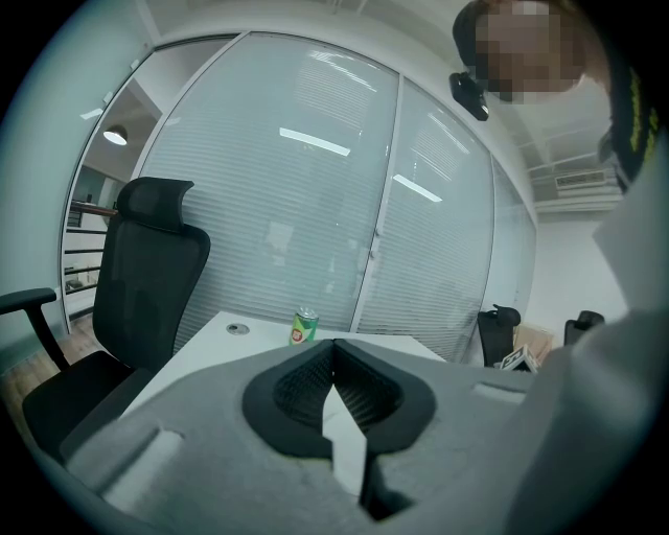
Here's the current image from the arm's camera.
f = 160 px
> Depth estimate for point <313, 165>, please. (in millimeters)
557 mm
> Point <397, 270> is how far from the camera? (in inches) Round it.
27 in
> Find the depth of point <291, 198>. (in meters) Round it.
0.55 m
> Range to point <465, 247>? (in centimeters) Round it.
83 cm
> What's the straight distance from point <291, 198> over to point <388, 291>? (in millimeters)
564 mm
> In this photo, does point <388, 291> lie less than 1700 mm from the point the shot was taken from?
yes
